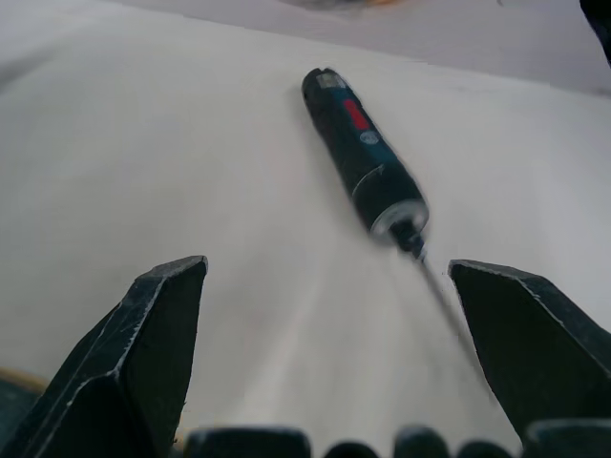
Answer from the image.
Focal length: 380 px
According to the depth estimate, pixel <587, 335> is 0.063 meters from the camera.
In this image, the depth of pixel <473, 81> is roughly 0.339 meters.
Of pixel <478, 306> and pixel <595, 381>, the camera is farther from pixel <478, 306>.
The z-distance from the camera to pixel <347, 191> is 0.224 meters.
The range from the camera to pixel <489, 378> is 0.086 meters.
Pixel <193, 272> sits 0.093 meters from the camera.
